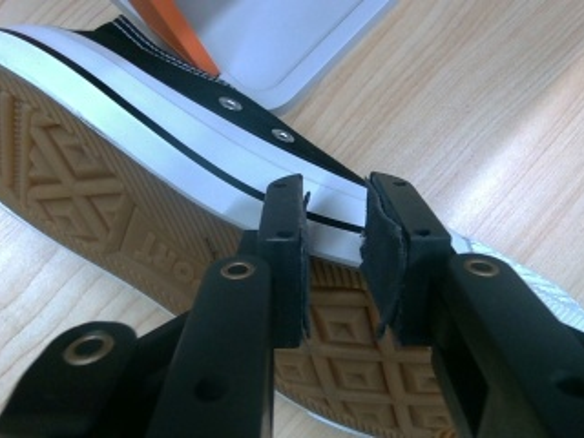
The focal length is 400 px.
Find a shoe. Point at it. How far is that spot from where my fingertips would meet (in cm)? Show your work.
Where the fingertips would meet: pixel (327, 202), depth ≈ 10.8 cm
Shoe: pixel (121, 148), depth ≈ 10.6 cm
Ahead = object depth - fingertip depth = 10.6 - 10.8 = -0.2 cm
Right of the fingertips ≈ -5.6 cm
Down from the fingertips ≈ -1.4 cm
Distance = √(ahead² + right² + down²) = √((-0.2)² + (-5.6)² + (-1.4)²) = 5.8 cm
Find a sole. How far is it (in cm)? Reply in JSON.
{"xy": [53, 170], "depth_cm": 12.6}
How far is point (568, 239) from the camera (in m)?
0.193
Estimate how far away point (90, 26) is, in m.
0.186
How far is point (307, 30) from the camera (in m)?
0.187
